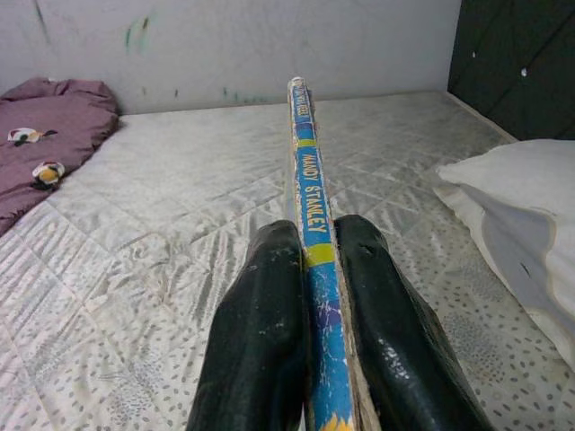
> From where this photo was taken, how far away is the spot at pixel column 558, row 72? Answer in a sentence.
The depth is 83.1cm.
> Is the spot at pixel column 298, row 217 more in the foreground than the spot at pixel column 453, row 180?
yes
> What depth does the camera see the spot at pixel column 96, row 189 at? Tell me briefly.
92.1cm from the camera.
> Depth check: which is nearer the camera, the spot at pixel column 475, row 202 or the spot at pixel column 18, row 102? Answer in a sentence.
The spot at pixel column 475, row 202 is in front.
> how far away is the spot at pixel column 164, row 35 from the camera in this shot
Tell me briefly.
Close to 126.9cm.
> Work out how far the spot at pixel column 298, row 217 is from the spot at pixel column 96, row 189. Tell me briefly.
About 95.7cm apart.
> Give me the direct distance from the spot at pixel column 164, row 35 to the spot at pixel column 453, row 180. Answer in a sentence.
I get 109.6cm.
